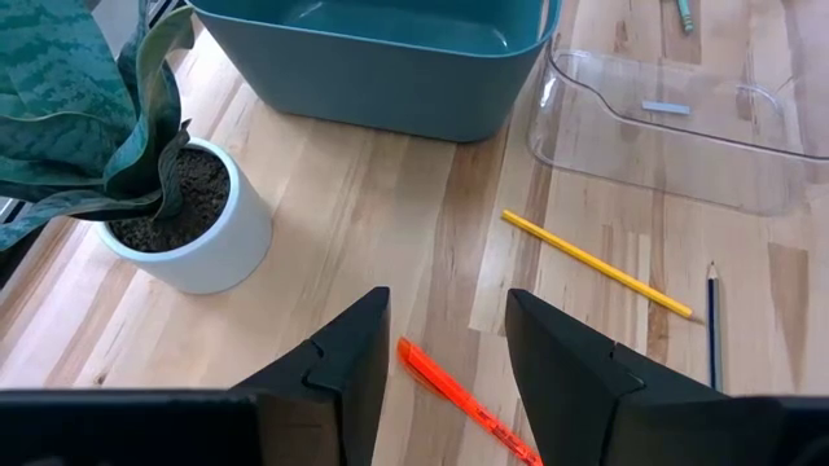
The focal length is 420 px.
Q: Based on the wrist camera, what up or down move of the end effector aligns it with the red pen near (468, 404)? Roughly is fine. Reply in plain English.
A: Aligning the fingers with the red pen near (468, 404), as seen in the wrist camera, takes a vertical move of 155 millimeters down.
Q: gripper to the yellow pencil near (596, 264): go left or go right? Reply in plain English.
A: To center on the yellow pencil near (596, 264), the arm must translate right.
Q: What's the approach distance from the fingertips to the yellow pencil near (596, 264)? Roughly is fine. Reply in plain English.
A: The yellow pencil near (596, 264) lies ahead of the gripper tips, along the gripper axis, by 210 millimeters.
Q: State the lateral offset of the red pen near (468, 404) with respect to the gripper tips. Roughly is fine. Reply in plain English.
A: The TCP must translate sideways to align with the red pen near (468, 404), by 25 millimeters to the right.
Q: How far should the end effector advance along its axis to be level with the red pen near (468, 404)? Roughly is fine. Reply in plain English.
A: The axial distance from the jaws to the red pen near (468, 404) is 139 millimeters.
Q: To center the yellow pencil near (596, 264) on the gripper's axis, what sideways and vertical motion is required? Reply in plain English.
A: The in-plane displacement from the gripper axis to the yellow pencil near (596, 264) amounts to 132 millimeters to the right and 79 millimeters down.
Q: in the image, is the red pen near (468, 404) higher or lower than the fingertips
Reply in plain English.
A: The red pen near (468, 404) is lower in the image.
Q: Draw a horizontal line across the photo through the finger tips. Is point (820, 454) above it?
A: No.
